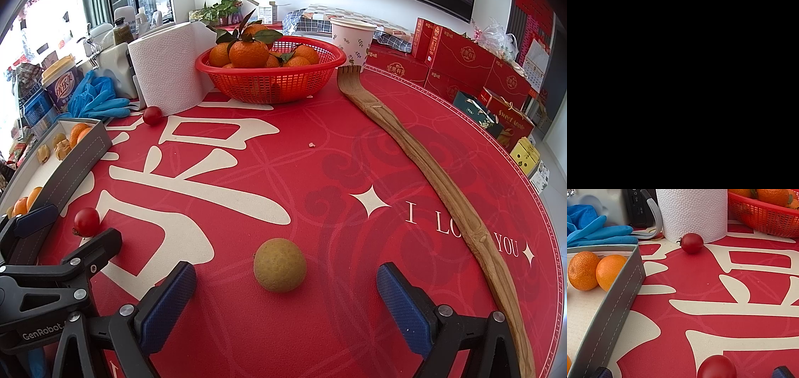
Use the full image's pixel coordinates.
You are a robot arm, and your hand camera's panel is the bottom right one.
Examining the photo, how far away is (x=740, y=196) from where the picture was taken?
0.189 meters

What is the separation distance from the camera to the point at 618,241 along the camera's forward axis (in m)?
0.209

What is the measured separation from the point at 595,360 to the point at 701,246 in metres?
0.144

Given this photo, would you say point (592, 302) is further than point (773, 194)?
No

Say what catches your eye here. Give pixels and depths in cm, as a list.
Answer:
- grey tray [616, 302]: 12.7 cm
- cherry tomato [716, 374]: 8.9 cm
- white paper roll [693, 197]: 17.4 cm

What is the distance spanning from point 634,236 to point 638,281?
99 mm

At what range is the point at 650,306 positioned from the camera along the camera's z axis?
0.501ft

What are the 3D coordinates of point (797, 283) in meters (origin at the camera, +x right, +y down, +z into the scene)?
(0.108, -0.004, 0.158)

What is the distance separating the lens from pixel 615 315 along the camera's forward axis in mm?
126

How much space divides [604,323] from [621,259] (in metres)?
0.059

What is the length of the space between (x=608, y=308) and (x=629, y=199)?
0.558 ft

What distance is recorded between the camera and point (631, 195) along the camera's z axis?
0.222m

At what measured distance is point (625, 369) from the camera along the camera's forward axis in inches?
4.49

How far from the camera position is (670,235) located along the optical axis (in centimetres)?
21.4

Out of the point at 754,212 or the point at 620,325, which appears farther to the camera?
the point at 754,212

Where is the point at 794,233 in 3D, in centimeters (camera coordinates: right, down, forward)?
(13.4, -6.7, 19.9)

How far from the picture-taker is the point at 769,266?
0.578ft

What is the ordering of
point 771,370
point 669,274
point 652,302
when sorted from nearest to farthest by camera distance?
point 771,370
point 652,302
point 669,274
